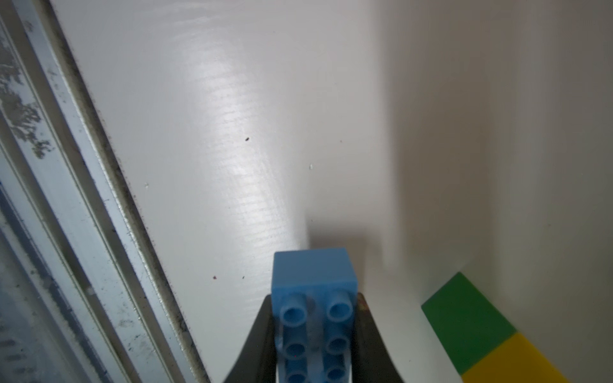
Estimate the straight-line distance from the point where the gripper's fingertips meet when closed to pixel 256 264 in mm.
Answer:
45

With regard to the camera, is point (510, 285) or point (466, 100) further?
point (510, 285)

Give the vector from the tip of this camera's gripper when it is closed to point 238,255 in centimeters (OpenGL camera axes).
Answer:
(-4.1, 1.5, -2.8)

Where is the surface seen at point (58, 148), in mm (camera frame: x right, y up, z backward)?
(-127, 19, -109)

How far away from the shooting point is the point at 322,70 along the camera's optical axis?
0.324 ft

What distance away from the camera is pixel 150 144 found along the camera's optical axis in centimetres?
10.7

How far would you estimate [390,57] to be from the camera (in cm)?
9.8

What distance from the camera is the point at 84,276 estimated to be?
12.7cm

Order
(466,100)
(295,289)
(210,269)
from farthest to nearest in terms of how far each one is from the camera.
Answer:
(210,269) > (466,100) > (295,289)

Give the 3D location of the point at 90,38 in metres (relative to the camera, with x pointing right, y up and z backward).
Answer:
(-0.098, 0.062, -0.096)

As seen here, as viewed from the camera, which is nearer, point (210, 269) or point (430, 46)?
point (430, 46)

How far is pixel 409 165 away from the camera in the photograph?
11.0 centimetres

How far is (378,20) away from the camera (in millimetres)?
94

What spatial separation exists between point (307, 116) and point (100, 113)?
0.331ft

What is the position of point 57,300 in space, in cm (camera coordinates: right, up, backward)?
(-15.1, -6.3, -12.8)

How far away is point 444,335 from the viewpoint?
0.112 metres

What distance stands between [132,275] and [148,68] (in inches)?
4.28

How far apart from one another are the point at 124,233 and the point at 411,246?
0.161 m

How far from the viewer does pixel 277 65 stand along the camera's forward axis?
0.322 feet

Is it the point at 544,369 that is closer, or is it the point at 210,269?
the point at 544,369

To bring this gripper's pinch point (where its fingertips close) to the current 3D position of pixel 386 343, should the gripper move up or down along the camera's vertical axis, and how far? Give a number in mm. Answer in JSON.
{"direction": "down", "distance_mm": 44}

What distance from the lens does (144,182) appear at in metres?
0.112

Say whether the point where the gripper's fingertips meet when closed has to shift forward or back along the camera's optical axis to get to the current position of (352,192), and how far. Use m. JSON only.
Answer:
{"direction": "forward", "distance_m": 0.019}

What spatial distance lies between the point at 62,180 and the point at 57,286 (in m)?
0.062

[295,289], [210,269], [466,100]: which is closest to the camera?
[295,289]

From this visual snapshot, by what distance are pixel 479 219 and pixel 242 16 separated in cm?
15.2

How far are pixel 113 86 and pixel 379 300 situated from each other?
176 millimetres
